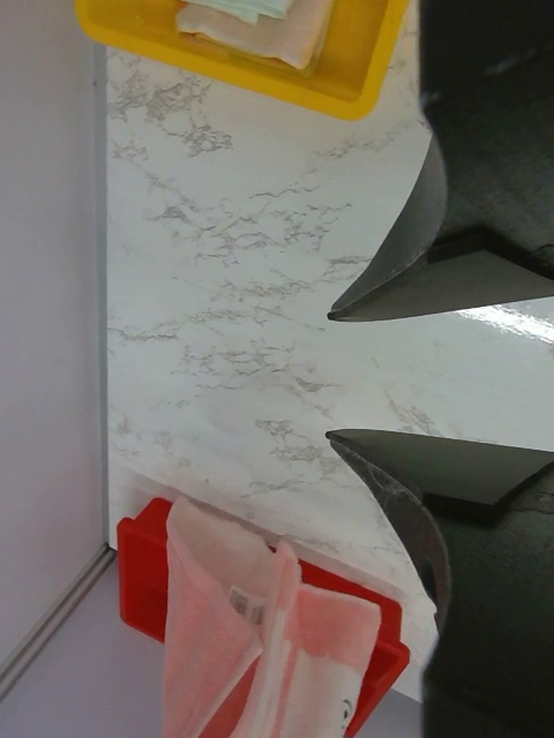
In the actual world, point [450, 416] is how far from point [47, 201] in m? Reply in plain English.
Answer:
Measured in 3D, the distance from point [450, 416] to point [47, 201] is 0.460 m.
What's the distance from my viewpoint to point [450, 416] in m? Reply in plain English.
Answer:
In camera coordinates, point [450, 416] has a depth of 0.468 m.
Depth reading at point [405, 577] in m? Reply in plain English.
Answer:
In camera coordinates, point [405, 577] has a depth of 0.605 m.
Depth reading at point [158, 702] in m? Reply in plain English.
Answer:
The camera depth at point [158, 702] is 0.722 m.
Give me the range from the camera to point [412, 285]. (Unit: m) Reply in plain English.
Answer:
Point [412, 285] sits 0.088 m from the camera.
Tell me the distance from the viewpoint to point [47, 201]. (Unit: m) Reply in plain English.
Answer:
Judging by eye, point [47, 201] is 0.439 m from the camera.
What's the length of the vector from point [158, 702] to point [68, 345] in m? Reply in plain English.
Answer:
Point [158, 702] and point [68, 345] sit about 0.598 m from each other.
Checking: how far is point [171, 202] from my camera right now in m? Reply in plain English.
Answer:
The camera is separated from point [171, 202] by 0.463 m.
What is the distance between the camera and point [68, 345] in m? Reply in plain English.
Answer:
Point [68, 345] has a depth from the camera of 0.550 m.
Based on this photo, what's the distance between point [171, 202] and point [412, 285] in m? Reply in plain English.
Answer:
From point [171, 202] to point [412, 285] it is 0.429 m.
